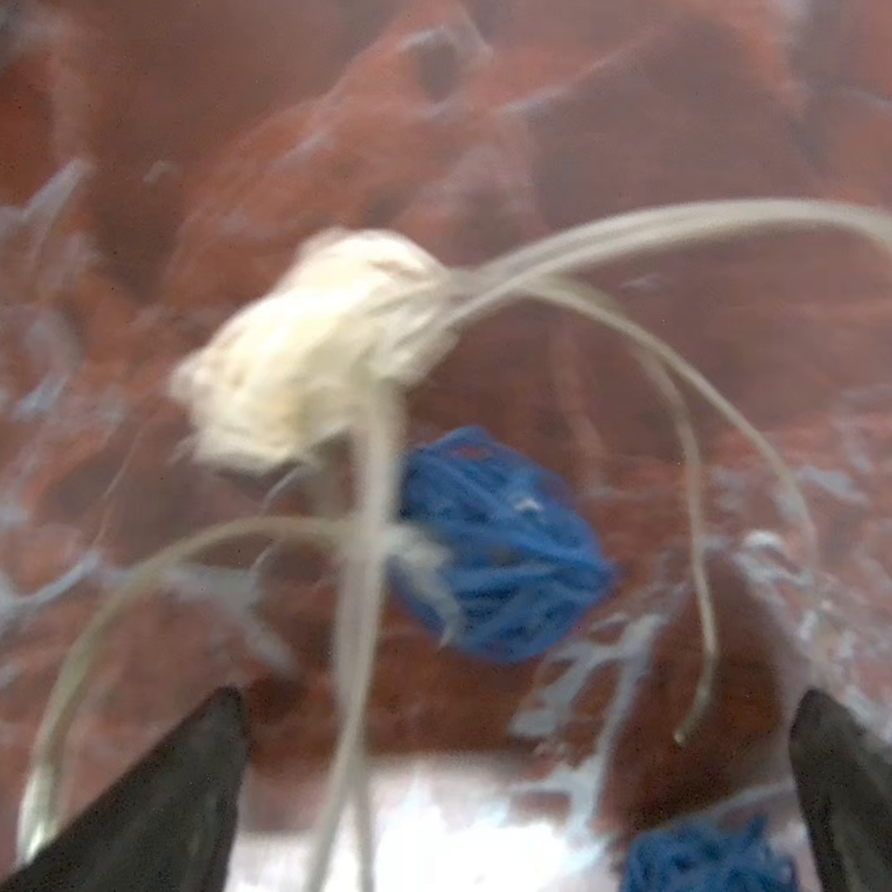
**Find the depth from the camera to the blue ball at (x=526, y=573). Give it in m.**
0.095 m from the camera.

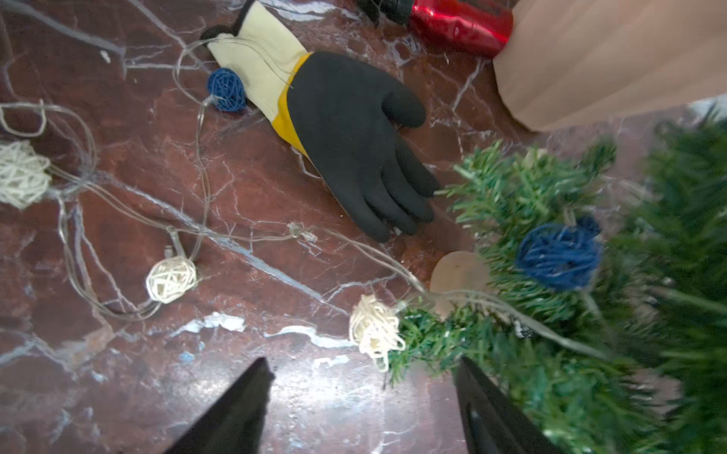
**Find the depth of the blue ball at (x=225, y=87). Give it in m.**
0.200 m from the camera.

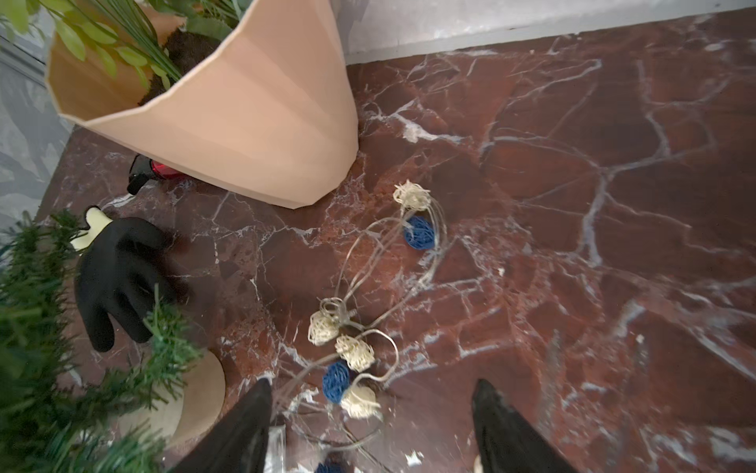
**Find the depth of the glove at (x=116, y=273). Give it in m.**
0.335 m from the camera.

